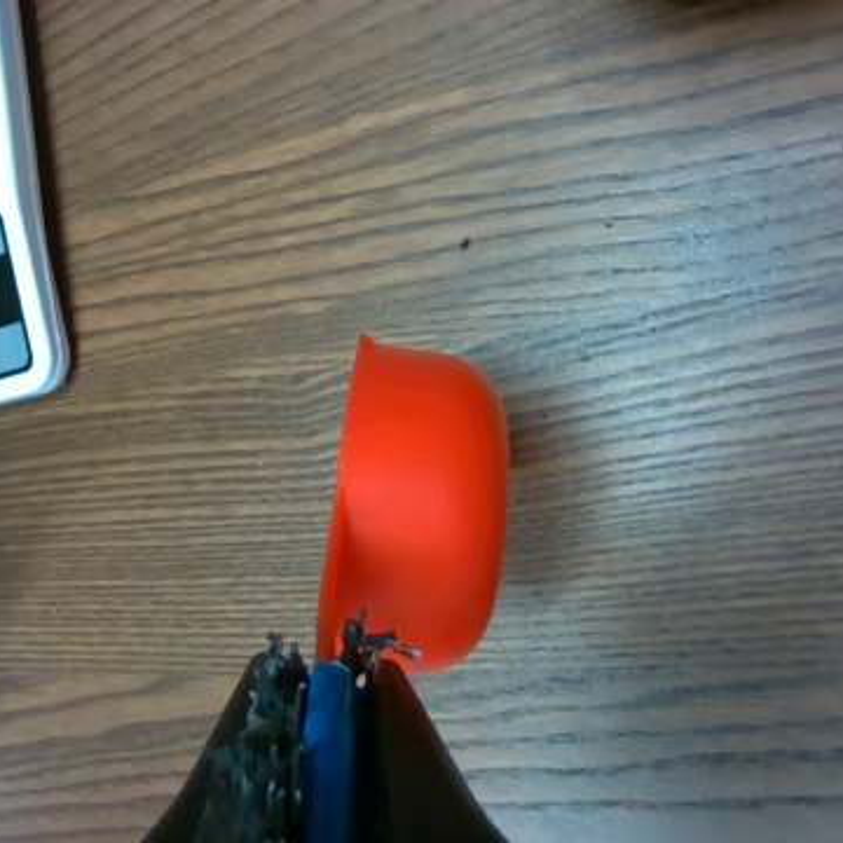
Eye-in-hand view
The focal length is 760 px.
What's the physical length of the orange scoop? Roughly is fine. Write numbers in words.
five centimetres

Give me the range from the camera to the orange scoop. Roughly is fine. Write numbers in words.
twelve centimetres

